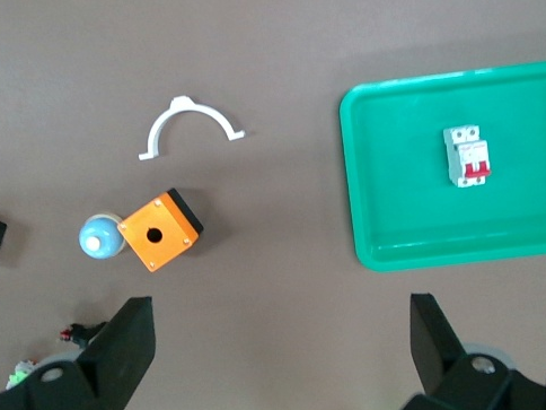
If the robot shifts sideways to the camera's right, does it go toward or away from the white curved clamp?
Away from.
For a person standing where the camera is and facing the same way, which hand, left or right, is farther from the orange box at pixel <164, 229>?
Right.
